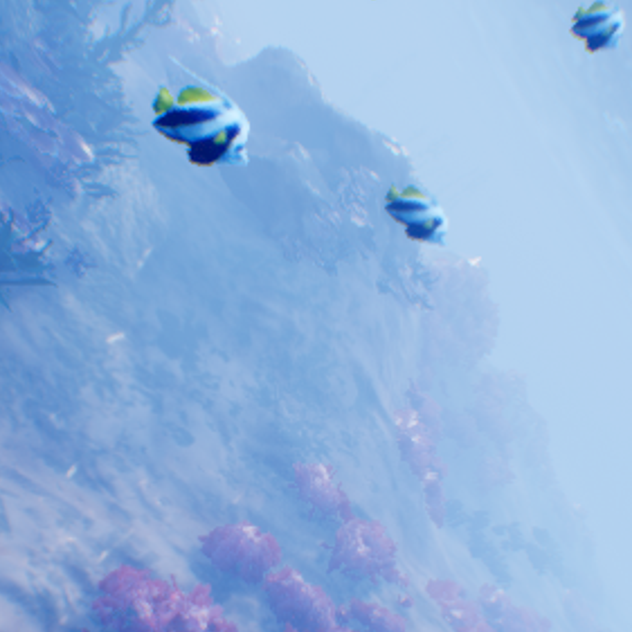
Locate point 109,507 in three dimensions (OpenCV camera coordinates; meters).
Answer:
(-3.29, 3.07, 10.97)

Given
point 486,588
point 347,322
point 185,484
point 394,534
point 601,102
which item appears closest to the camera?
point 185,484

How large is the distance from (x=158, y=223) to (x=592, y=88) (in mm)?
26026

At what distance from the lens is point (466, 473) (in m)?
27.1

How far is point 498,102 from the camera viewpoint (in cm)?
6727

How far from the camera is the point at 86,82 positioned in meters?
14.7

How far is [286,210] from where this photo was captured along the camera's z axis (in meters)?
18.7

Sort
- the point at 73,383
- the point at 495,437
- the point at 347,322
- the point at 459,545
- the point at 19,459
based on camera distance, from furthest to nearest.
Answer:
the point at 495,437 > the point at 459,545 > the point at 347,322 > the point at 73,383 > the point at 19,459

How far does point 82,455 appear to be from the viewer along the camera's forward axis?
444 inches

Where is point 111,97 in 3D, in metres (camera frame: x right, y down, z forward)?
(-4.84, -4.91, 17.92)

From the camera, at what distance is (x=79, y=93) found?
15.5m

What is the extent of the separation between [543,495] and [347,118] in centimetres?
2533

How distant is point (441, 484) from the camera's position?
26003 millimetres

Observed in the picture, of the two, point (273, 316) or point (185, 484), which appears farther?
point (273, 316)

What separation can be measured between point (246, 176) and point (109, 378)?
8107 millimetres

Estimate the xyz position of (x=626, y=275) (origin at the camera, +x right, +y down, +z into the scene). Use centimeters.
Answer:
(2393, -258, 5771)

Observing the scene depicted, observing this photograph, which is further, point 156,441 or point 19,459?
point 156,441

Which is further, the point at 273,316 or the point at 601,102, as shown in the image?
the point at 601,102

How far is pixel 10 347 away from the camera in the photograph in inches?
425

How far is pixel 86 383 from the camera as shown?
12.0 meters

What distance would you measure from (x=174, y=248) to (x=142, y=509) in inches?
250

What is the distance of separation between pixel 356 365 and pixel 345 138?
6485mm

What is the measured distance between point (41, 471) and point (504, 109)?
61994mm
